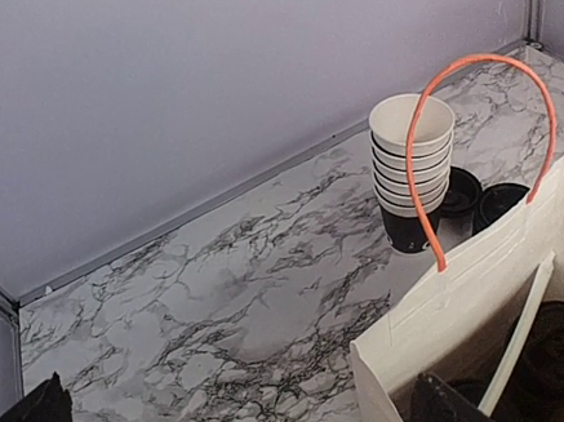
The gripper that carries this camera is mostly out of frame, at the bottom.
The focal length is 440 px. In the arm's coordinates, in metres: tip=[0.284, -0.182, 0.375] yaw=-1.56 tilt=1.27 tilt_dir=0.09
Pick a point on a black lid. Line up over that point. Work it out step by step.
Black lid: at (556, 342)
Where the gripper would land: below the picture
Error right in the picture ≈ 0.190 m
Error up in the picture ≈ 0.072 m
Picture right, in the arm's axes = (cos(yaw), sin(yaw)) = (cos(-1.56), sin(-1.56)) = (0.011, -1.000)
Picture up, in the arm's axes = (-sin(yaw), cos(yaw)) = (1.000, 0.011)
Move = error right * picture right + error up * picture up = 0.190 * (0.011, -1.000) + 0.072 * (1.000, 0.011) = (0.074, -0.189) m
Goal = tip + move = (0.284, -0.182) + (0.074, -0.189) = (0.358, -0.371) m
Distance to move = sqrt(0.074^2 + (-0.189)^2) = 0.203 m
Already lined up (within 0.02 m)? 0.203 >= 0.02, so no
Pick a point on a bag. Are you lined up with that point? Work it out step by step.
Bag: at (390, 367)
Where the gripper would land: below the picture
Error right in the picture ≈ 0.049 m
Error up in the picture ≈ 0.065 m
Picture right, in the arm's axes = (cos(yaw), sin(yaw)) = (cos(-1.56), sin(-1.56)) = (0.011, -1.000)
Picture up, in the arm's axes = (-sin(yaw), cos(yaw)) = (1.000, 0.011)
Move = error right * picture right + error up * picture up = 0.049 * (0.011, -1.000) + 0.065 * (1.000, 0.011) = (0.066, -0.048) m
Goal = tip + move = (0.284, -0.182) + (0.066, -0.048) = (0.350, -0.230) m
Distance to move = sqrt(0.066^2 + (-0.048)^2) = 0.082 m
Lined up (within 0.02 m)? 0.082 >= 0.02, so no
